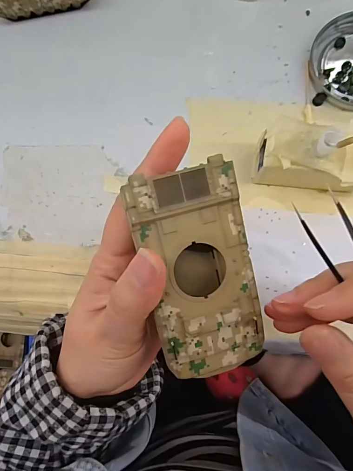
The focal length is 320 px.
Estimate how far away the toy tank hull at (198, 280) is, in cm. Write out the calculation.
Edge pixels: (174, 171), (223, 373)
Real span ≈ 10.0 cm
Span in the image = √((223 − 174)² + (373 − 171)²) = 208 px
Depth = focal length × real span ÷ span in the image = 320 × 10.0 ÷ 208 = 15.4 cm
